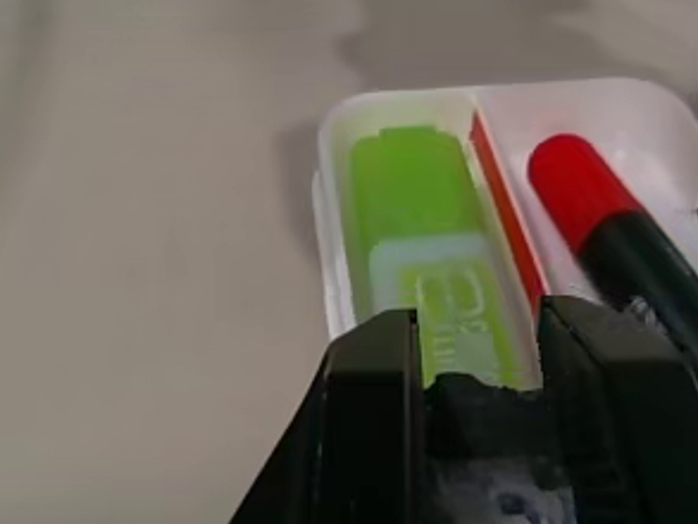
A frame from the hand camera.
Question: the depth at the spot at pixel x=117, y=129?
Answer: about 24.5 centimetres

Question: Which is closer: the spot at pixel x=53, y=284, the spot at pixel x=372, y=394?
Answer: the spot at pixel x=372, y=394

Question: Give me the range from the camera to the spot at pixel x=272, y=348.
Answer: about 19.6 centimetres

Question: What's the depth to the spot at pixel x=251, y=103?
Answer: about 25.3 centimetres

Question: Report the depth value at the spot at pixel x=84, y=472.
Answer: about 17.4 centimetres

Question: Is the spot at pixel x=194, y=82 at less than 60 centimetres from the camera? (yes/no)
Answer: yes

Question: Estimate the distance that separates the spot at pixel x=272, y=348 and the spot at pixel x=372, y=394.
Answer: about 11.9 centimetres

